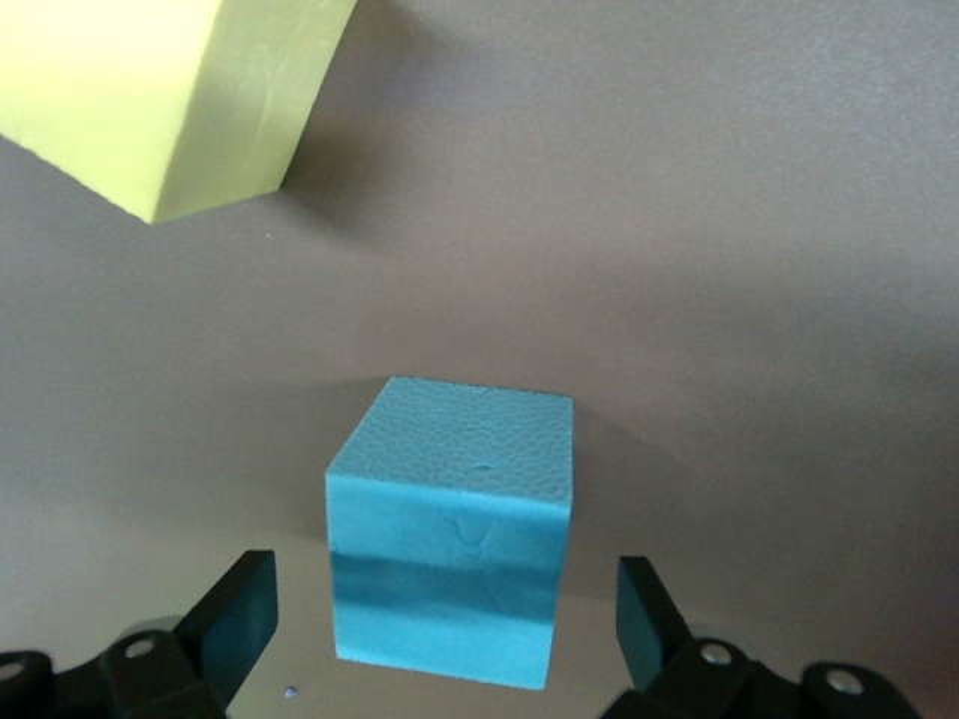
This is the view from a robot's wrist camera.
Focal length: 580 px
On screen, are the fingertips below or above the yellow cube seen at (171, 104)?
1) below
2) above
1)
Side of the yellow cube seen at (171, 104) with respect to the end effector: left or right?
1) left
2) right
1)
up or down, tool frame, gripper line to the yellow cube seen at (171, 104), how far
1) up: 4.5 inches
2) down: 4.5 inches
1)
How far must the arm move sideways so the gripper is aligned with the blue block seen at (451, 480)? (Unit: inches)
right: 0.1 inches
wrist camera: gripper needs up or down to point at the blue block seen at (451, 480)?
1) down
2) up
2)
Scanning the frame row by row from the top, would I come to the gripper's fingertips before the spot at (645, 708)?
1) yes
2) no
1)
